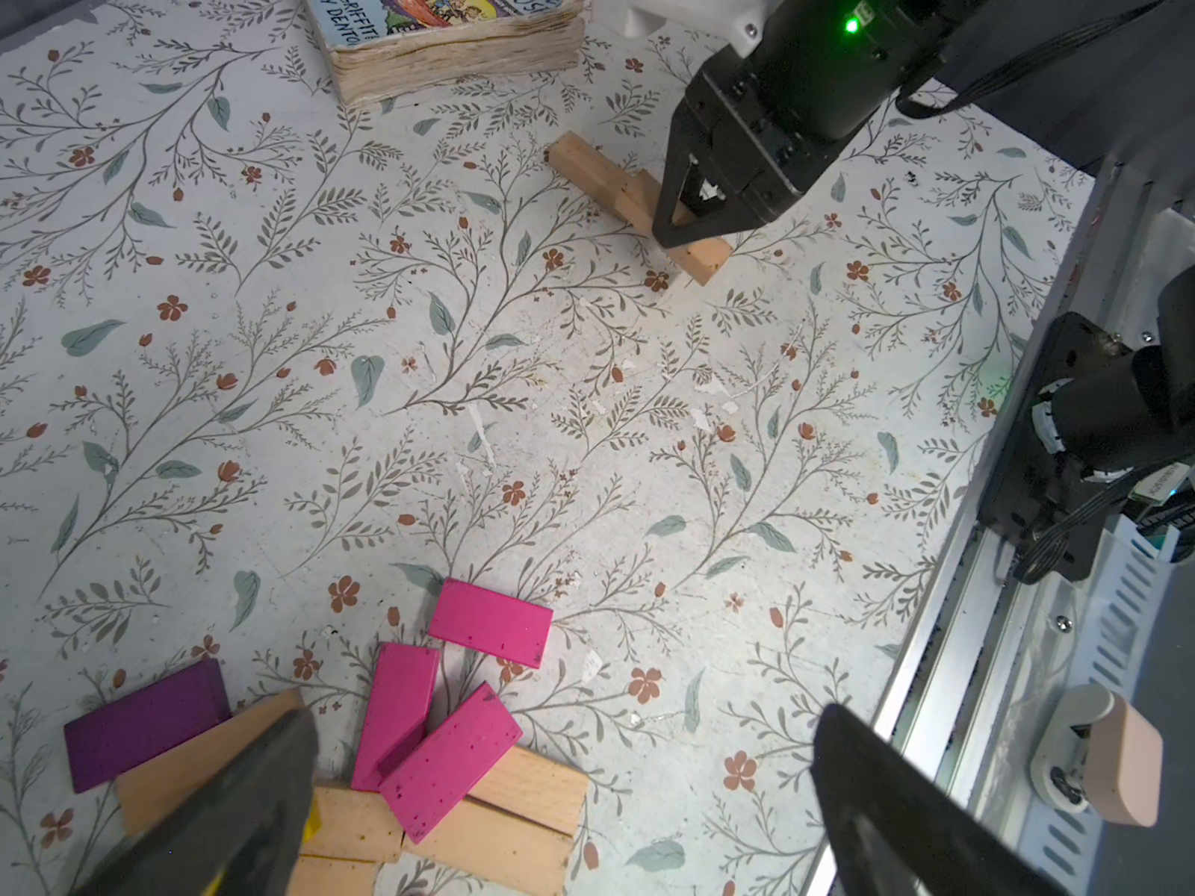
| the purple block at 149,722_width | 30 mm |
| camera range to the purple block at 149,722 | 228 mm |
| lens-to-tan bar at 208,756 distance | 228 mm |
